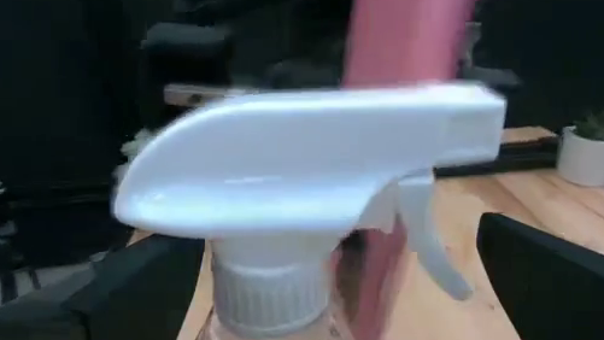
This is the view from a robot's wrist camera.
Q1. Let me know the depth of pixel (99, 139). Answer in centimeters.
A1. Roughly 57.5 centimeters.

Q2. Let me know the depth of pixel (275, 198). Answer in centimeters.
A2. Roughly 8.8 centimeters.

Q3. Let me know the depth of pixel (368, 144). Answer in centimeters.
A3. Roughly 8.9 centimeters.

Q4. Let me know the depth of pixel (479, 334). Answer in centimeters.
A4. Roughly 35.7 centimeters.

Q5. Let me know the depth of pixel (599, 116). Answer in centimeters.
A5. Roughly 57.8 centimeters.

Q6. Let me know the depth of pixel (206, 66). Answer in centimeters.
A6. Roughly 18.1 centimeters.

